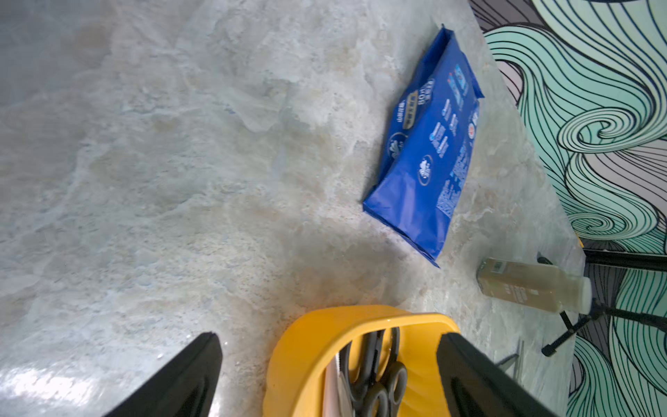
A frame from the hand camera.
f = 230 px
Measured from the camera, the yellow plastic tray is 14 centimeters away.
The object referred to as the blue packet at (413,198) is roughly 20 centimeters long.
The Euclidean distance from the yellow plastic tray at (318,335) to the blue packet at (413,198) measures 15 centimeters.
